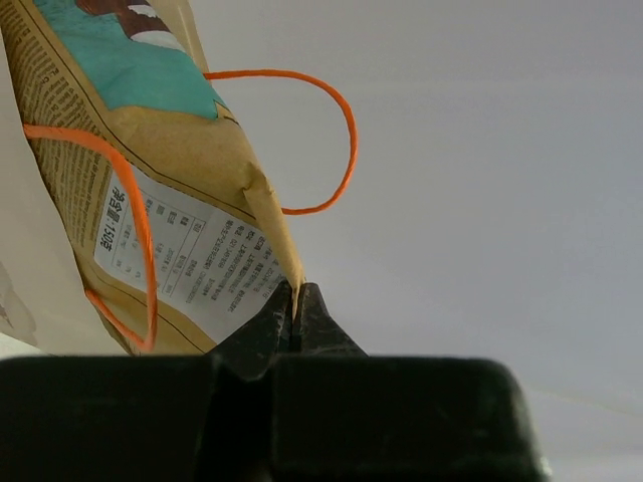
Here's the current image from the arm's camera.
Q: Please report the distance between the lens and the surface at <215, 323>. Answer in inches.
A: About 6.6 inches.
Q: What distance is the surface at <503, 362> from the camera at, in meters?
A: 0.906 meters, roughly.
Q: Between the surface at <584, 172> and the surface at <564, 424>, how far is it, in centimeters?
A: About 71.9 centimeters.
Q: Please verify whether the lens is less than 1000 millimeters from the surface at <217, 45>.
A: Yes
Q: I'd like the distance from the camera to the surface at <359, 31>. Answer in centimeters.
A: Around 40.7 centimeters.
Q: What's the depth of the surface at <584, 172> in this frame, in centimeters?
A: I'd estimate 44.3 centimeters.
